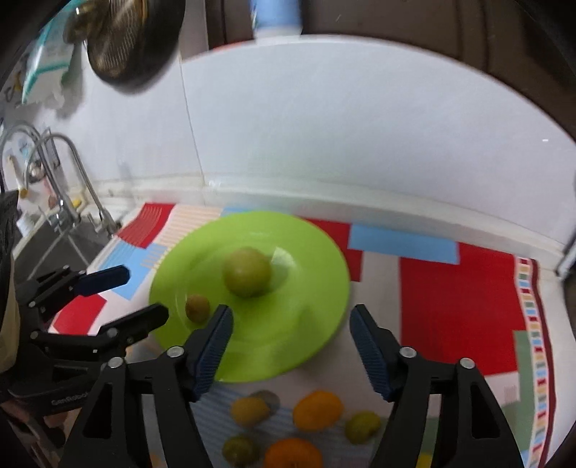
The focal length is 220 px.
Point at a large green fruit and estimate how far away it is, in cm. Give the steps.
Location: (247, 272)
Endpoints: (247, 246), (247, 298)
Span in the image = 298 - 246 = 52 px
Actual span: about 5.2 cm
Depth = focal length * actual span / span in the image = 220 * 5.2 / 52 = 22.0 cm
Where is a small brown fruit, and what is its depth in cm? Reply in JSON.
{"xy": [197, 307], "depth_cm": 19.3}
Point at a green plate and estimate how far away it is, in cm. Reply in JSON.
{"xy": [310, 317], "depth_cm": 19.6}
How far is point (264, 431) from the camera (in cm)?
13.2
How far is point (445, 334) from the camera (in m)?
0.177
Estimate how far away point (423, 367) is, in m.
0.061
